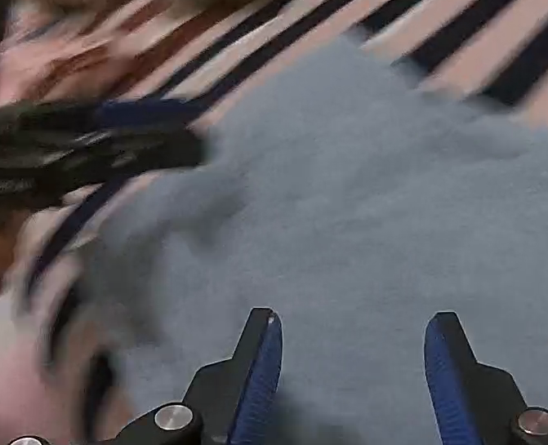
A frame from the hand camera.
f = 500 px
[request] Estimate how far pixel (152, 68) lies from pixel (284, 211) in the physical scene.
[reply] 32.3 centimetres.
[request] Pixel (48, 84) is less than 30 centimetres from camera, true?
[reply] No.
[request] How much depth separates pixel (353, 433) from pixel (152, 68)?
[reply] 32.8 centimetres.
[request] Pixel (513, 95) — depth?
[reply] 25.1 centimetres.
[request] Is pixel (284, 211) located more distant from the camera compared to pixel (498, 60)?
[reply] No.
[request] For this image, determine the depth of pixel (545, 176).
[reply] 18.5 centimetres.
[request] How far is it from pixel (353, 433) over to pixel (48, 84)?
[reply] 43.7 centimetres.
